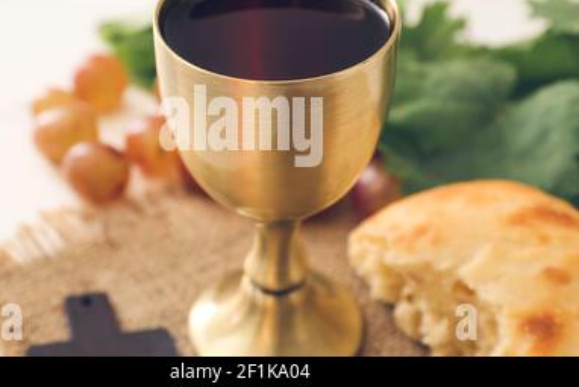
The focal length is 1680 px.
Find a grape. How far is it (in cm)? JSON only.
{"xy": [96, 172], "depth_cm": 62.7}
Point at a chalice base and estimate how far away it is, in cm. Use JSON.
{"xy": [276, 319], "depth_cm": 57.6}
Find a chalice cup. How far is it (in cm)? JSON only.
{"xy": [278, 179], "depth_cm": 51.8}
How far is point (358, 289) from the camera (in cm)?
60.4
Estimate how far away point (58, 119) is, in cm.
64.9
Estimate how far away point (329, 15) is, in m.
0.54
